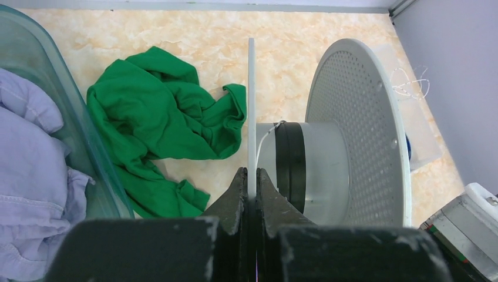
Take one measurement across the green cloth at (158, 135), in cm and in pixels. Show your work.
True span: about 17.7 cm
Edges: (87, 104), (210, 159)
Span in pixels = sqrt((210 - 87)^2 + (159 - 104)^2) = 135 px
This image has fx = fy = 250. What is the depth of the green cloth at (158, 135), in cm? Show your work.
Distance from the camera = focal length * true span / span in pixels = 250 * 17.7 / 135 = 32.8 cm
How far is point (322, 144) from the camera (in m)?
0.162
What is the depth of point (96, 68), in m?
0.393
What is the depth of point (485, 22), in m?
0.613
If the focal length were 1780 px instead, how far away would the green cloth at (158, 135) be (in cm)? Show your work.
Distance from the camera = focal length * true span / span in pixels = 1780 * 17.7 / 135 = 233.4 cm
